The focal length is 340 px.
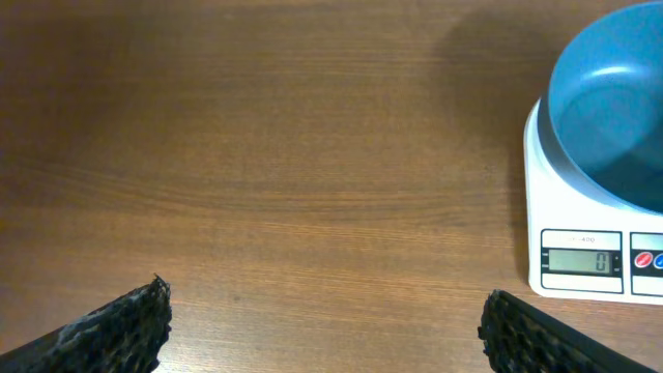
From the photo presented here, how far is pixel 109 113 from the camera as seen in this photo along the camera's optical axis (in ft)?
1.433

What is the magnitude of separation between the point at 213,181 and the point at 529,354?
1.212ft

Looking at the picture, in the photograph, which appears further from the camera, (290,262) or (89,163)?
(89,163)

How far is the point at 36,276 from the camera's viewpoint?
40.5cm

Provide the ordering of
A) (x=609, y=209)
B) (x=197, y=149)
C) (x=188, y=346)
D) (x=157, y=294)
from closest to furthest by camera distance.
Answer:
(x=157, y=294) < (x=609, y=209) < (x=188, y=346) < (x=197, y=149)

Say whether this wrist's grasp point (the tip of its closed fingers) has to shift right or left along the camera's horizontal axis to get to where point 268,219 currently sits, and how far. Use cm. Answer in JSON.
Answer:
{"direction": "left", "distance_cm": 7.0}

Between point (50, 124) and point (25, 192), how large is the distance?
0.094m

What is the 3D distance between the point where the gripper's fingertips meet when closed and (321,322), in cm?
27.2

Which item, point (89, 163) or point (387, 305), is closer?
point (387, 305)

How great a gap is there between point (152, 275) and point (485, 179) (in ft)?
1.256

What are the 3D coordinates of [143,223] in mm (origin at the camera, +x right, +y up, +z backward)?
(-225, -43, -398)

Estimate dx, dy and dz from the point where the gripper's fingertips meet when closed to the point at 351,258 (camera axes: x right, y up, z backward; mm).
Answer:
(21, -41, -259)

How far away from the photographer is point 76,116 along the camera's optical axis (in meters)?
0.444

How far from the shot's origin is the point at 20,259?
0.413 meters

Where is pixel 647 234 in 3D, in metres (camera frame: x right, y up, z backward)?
(0.282, -0.043, -0.298)

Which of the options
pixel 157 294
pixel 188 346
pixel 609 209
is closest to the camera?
pixel 157 294

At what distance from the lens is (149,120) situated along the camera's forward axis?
425mm

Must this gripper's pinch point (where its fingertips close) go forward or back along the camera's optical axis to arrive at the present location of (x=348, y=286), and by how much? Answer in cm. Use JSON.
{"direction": "forward", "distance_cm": 25.4}

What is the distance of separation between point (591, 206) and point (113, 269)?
0.510m

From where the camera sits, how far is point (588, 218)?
0.306 m

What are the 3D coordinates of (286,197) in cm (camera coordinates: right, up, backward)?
(-5.1, -1.2, -37.8)

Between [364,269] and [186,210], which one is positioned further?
[186,210]

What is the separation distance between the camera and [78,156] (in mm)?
431

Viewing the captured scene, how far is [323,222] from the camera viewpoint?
366 mm

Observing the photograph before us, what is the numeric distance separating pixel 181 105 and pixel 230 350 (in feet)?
0.973

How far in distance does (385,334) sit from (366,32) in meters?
0.341

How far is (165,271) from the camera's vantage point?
1.252ft
